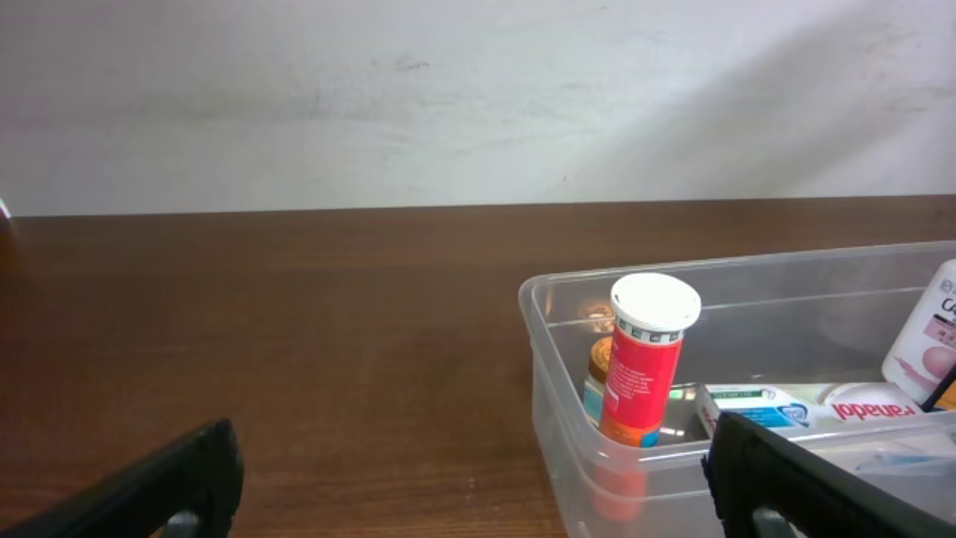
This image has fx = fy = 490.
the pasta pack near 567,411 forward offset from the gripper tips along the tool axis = Not in this picture.
